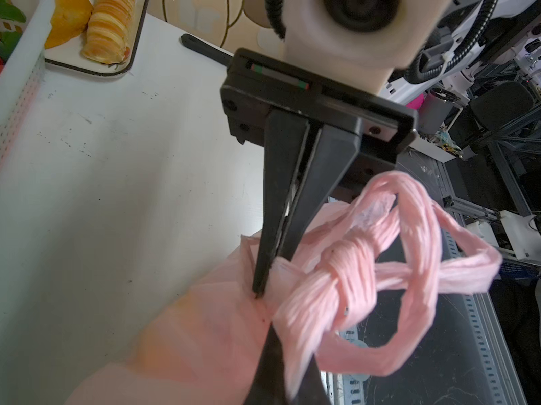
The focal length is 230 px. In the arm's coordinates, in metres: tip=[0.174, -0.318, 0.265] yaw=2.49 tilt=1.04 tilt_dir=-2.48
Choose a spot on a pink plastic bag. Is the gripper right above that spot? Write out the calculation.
Pink plastic bag: at (332, 280)
Going straight down, the gripper lands at: (285, 332)
Error right in the image ≈ 0.007 m
Error up in the image ≈ 0.014 m
Image right, in the arm's axes = (cos(yaw), sin(yaw)) = (cos(2.49), sin(2.49)) = (-0.795, 0.606)
Image up, in the arm's axes = (-sin(yaw), cos(yaw)) = (-0.606, -0.795)
Move = error right * image right + error up * image up = 0.007 * (-0.795, 0.606) + 0.014 * (-0.606, -0.795) = (-0.014, -0.007) m
Target = tip + move = (0.174, -0.318) + (-0.014, -0.007) = (0.160, -0.325) m
Distance to move = sqrt((-0.014)^2 + (-0.007)^2) = 0.016 m
Lined up (within 0.02 m)? 0.016 < 0.02, so yes
